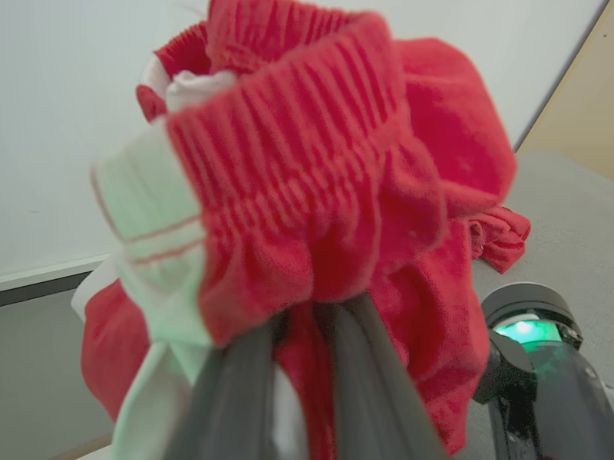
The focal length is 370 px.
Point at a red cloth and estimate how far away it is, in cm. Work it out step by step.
Location: (500, 227)
Opposite edges: (485, 260), (510, 210)
Size in the image = √((510 - 485)² + (260 - 210)²) = 56 px
True size ≈ 7.6 cm
Distance from the camera = focal length · true size / size in the image = 370 · 7.6 / 56 = 50.2 cm
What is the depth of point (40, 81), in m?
0.508
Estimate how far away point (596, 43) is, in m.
1.139
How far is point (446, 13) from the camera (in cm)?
87.5
